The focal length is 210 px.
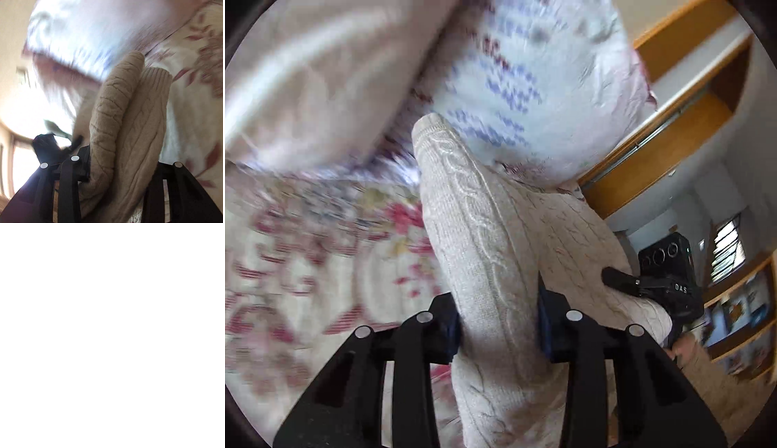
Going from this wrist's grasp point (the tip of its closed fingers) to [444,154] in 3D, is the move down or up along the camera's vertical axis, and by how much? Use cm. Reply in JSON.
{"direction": "up", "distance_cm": 7.7}

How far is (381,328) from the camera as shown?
13.1cm

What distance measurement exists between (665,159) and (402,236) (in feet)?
6.586

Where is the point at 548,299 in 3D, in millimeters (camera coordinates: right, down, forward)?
(22, 32, 90)

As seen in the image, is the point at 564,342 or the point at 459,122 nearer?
the point at 564,342

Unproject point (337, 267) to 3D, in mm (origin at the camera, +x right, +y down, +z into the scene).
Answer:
(-127, 32, 128)

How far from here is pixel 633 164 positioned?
1.542 metres

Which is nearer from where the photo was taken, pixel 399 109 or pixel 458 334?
pixel 458 334

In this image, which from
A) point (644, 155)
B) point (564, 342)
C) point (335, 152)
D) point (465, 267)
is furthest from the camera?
point (644, 155)

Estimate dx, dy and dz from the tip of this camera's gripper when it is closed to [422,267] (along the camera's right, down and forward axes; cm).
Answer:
(-7.1, 0.2, 5.2)

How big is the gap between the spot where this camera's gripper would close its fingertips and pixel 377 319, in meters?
0.101

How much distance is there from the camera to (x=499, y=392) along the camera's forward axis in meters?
0.071

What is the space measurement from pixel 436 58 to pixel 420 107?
5.2 centimetres

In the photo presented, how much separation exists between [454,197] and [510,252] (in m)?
0.038

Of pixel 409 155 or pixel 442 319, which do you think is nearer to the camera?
pixel 442 319

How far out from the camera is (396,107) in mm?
156

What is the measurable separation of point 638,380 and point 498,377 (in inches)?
2.23

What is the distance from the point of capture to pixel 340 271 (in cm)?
12.9

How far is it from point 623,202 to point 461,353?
1.900m

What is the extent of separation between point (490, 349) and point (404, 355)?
3.7 cm

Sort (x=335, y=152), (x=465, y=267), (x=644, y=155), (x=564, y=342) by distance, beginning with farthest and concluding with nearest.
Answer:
(x=644, y=155)
(x=335, y=152)
(x=465, y=267)
(x=564, y=342)

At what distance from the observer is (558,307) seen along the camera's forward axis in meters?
0.085

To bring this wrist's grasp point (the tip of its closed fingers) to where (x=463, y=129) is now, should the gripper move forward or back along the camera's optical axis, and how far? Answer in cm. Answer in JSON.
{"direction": "forward", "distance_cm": 7.4}

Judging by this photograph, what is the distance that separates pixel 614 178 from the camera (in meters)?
1.660

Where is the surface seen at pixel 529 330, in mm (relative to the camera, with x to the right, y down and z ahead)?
(13, 45, 84)

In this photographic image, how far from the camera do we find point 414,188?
21.5 cm

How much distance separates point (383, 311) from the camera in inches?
5.50
